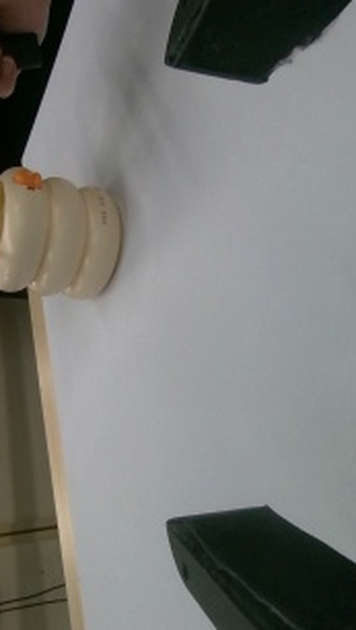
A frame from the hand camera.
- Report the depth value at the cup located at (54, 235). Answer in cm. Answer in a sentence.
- Measured from the camera, the cup located at (54, 235) is 35.2 centimeters away.
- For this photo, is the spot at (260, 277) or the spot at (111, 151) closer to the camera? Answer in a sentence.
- Between the spot at (260, 277) and the spot at (111, 151), the one closer to the camera is the spot at (260, 277).
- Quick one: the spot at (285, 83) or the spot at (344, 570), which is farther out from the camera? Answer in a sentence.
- Ranking the spot at (344, 570) and the spot at (285, 83) by depth, the farther comes out as the spot at (285, 83).
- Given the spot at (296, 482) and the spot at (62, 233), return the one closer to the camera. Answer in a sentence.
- In the depth comparison of the spot at (296, 482) and the spot at (62, 233), the closer one is the spot at (296, 482).
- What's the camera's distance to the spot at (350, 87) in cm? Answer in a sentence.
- The distance from the camera to the spot at (350, 87) comes out to 21.4 centimeters.
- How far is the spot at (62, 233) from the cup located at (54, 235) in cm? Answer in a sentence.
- Measured in 3D, the distance from the spot at (62, 233) to the cup located at (54, 235) is 0.7 centimeters.
